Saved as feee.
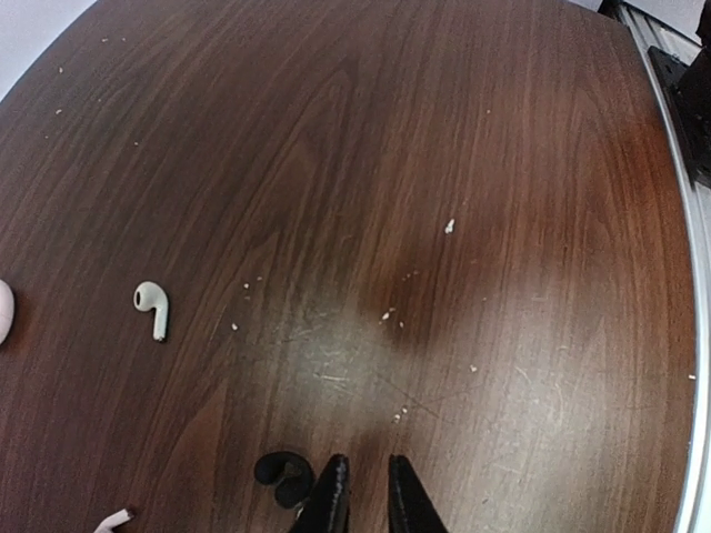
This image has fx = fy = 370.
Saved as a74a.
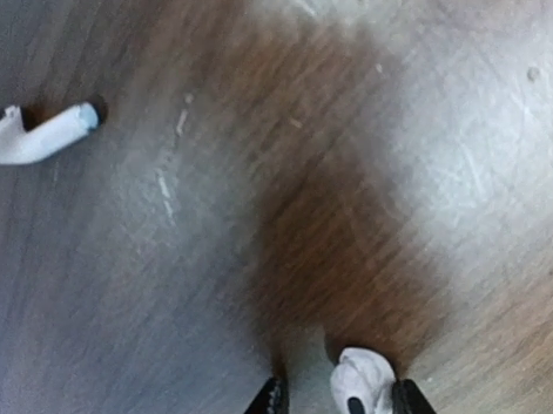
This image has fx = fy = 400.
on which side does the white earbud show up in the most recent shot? right
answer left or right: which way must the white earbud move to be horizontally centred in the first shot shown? right
